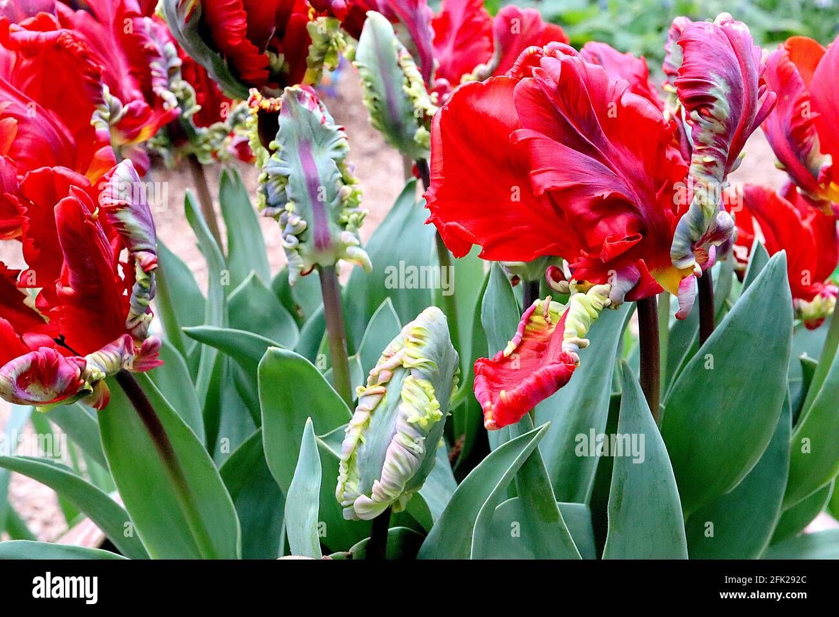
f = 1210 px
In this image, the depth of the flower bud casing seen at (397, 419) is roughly 36.7 cm.
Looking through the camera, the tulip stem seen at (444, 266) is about 53.7 cm away.
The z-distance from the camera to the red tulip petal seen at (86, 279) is 39.5 cm.
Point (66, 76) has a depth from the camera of 46.1 cm.
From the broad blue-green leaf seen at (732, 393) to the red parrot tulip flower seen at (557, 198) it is 12.9 cm.
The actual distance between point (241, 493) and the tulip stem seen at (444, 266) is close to 13.3 cm.
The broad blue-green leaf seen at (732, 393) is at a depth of 45.1 cm.
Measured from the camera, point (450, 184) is 38.0 cm away.
